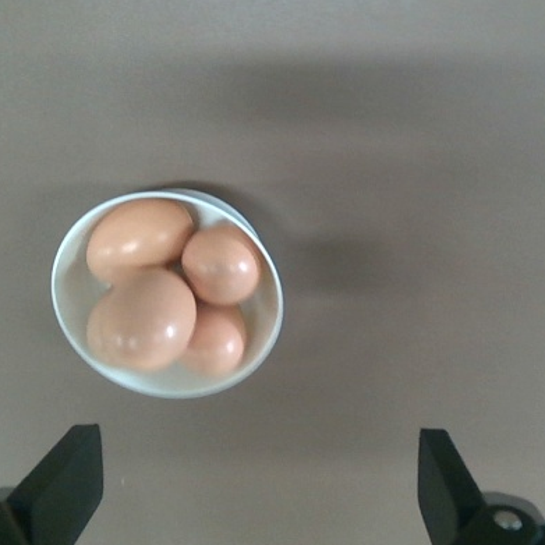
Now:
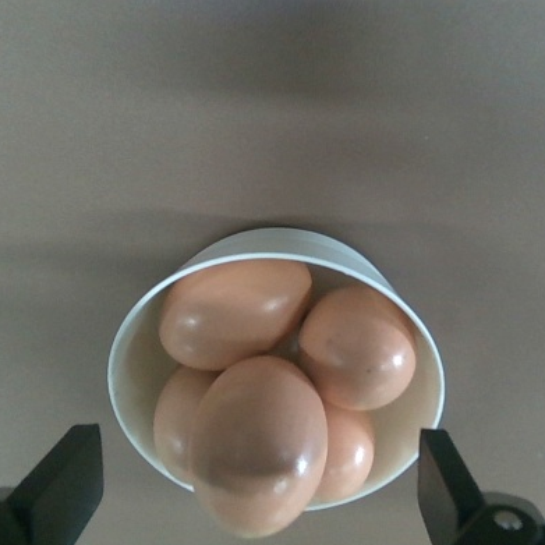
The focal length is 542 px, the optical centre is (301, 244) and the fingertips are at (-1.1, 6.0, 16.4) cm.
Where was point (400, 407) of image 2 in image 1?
[262, 312]
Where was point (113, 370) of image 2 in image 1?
[55, 289]
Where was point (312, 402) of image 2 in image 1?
[184, 293]
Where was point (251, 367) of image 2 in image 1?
[145, 273]
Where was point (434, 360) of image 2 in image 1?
[272, 269]
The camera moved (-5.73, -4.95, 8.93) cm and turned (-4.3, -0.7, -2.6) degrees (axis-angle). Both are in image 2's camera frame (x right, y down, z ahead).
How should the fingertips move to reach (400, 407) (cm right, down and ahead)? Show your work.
Same point in image 1: (262, 312)
Lens distortion: small
Corrected for the turn = (262, 312) rotated by (4.3, 0.7, 2.6) degrees = (267, 269)
Shift in y = 269 − 407 = -138 px
Pixels from centre = 269 − 244 = 25 px
Depth = (focal length × move down − pixels from centre × move ahead) / shift = (542 × (-4.95) − 25 × 8.93) / (-138) = (-2682.9 − 223.25) / (-138) = -2906.15 / (-138) = 21.1 cm
Right of the camera = (x − centre x) × depth / focal length = (400 − 301) × 21.1 / 542 = 3.9 cm
Down from the camera = (y − centre y) × depth / focal length = (407 − 244) × 21.1 / 542 = 6.3 cm
From the fingertips = (right, down, depth) − fingertips = (3.9, 6.3, 21.1) − (-1.1, 6.0, 16.4) = (5.0, 0.3, 4.7) cm
Is that point where the fingertips would close? no
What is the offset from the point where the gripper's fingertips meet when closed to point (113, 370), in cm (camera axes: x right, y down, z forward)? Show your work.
Same point in image 1: (55, 289)
Lens distortion: small
Corrected for the turn = (55, 289) rotated by (4.3, 0.7, 2.6) degrees = (63, 237)
Shift in y = 237 − 370 = -133 px
Pixels from centre = 237 − 244 = -7 px
Depth = (focal length × move down − pixels from centre × move ahead) / shift = (542 × (-4.95) − (-7) × 8.93) / (-133) = (-2682.9 − (-62.51)) / (-133) = -2620.39 / (-133) = 19.7 cm
Right of the camera = (x − centre x) × depth / focal length = (113 − 301) × 19.7 / 542 = -6.8 cm
Down from the camera = (y − centre y) × depth / focal length = (370 − 244) × 19.7 / 542 = 4.6 cm
From the fingertips = (right, down, depth) − fingertips = (-6.8, 4.6, 19.7) − (-1.1, 6.0, 16.4) = (-5.7, -1.4, 3.3) cm
Is that point where the fingertips would close? no
